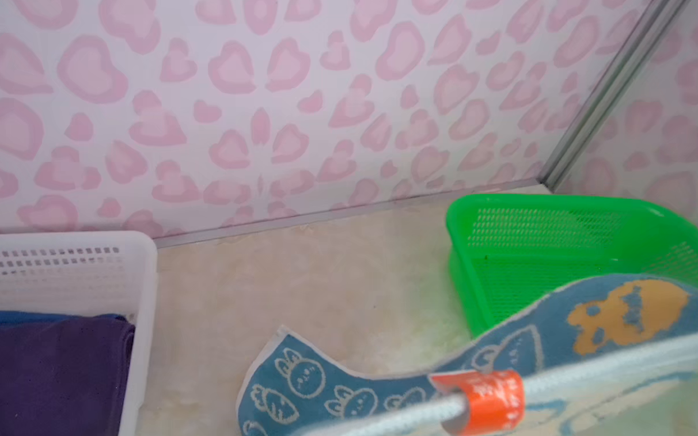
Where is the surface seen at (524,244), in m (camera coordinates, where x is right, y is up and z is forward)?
(0.277, -0.044, 0.670)

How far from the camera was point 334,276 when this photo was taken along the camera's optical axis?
1.916 feet

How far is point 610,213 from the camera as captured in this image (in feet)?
2.182

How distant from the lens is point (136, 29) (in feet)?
1.338

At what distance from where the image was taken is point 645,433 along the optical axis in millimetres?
514

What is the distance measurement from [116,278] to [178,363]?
13.2 centimetres

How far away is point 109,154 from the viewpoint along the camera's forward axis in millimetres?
478

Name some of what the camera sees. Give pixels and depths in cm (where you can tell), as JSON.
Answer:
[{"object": "green basket", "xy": [595, 204], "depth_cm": 65.2}, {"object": "white basket", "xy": [140, 274]}, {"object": "rabbit towel", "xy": [384, 401]}, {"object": "orange tag", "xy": [489, 404]}]

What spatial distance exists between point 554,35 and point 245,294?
0.579m

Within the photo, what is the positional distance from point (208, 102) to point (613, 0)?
59.5 cm

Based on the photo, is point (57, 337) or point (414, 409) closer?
point (414, 409)

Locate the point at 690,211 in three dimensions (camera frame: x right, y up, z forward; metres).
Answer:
(0.516, 0.005, 0.679)

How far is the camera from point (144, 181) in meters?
0.523

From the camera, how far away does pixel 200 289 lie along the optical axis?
0.524 metres

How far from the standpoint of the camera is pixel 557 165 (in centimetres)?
84.4

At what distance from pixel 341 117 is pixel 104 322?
0.412 metres

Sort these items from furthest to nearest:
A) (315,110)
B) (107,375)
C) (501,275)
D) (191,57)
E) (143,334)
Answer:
(501,275) → (315,110) → (191,57) → (107,375) → (143,334)
